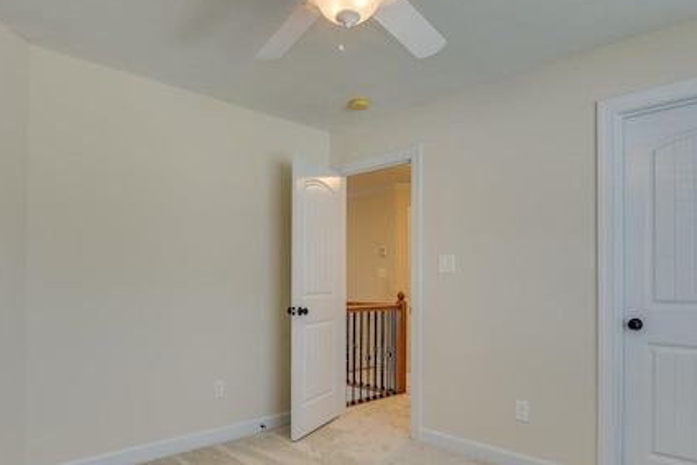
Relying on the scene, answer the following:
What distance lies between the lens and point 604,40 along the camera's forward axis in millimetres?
2689

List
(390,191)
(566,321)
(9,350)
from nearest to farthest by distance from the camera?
1. (9,350)
2. (566,321)
3. (390,191)

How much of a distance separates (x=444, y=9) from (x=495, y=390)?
86.1 inches

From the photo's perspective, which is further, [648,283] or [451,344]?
[451,344]

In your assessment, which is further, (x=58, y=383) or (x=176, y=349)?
(x=176, y=349)

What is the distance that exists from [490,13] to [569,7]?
341mm

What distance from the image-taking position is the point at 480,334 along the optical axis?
316 centimetres

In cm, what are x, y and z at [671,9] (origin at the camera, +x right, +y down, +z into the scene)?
(146, -101, 241)

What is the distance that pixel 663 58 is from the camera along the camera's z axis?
8.54 feet

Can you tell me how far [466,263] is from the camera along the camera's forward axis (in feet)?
10.7

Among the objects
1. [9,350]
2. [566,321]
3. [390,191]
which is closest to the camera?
[9,350]

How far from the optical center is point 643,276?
267cm

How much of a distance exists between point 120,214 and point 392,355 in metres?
3.10

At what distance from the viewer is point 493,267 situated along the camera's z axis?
3133 mm

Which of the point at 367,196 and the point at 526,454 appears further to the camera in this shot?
the point at 367,196

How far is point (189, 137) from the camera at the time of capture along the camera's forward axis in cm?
322

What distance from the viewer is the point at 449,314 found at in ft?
10.9

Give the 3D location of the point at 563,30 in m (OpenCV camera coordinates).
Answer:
(1.04, -0.99, 2.55)

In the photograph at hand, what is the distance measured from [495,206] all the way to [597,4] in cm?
121

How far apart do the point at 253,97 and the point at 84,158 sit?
3.91ft

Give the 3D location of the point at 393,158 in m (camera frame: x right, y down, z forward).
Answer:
(0.32, -0.55, 3.70)

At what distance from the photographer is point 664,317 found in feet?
8.54

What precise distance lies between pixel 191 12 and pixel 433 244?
2085 millimetres
